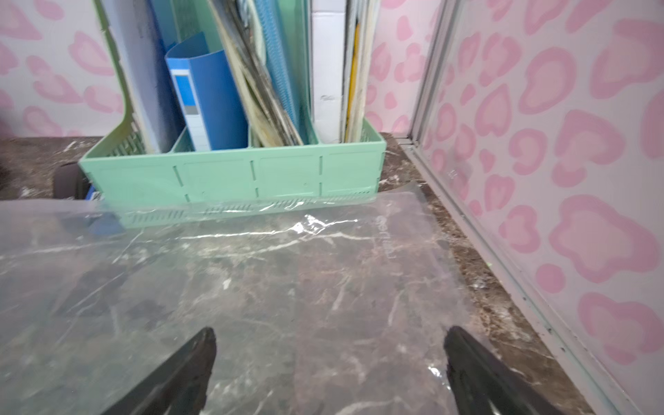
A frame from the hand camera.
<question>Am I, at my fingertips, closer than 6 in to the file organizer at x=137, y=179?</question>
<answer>No</answer>
